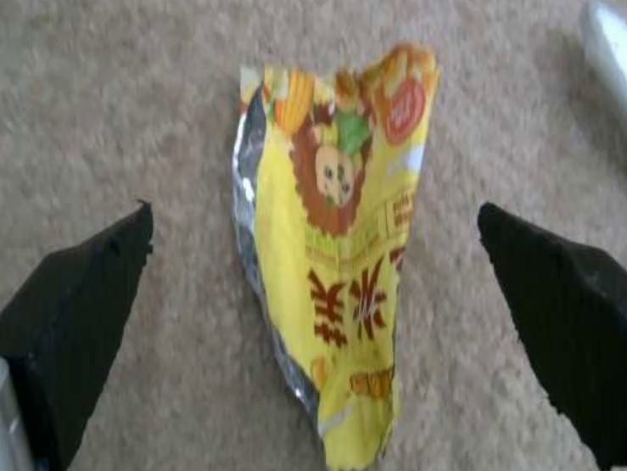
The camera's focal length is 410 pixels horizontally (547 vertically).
How far back from the lens is the point at <483, 459>?
a. 34.3 cm
b. 17.0 cm
c. 24.2 cm
d. 11.9 cm
-> b.
Which one is more distant from the lens: the point at <355, 151> or the point at <510, 187>?
a. the point at <355, 151>
b. the point at <510, 187>
-> b.
How much farther into the scene does the point at <47, 190> lie than the point at <106, 354>?
a. 23.3 cm
b. 6.5 cm
c. 9.9 cm
d. 15.2 cm
-> b.
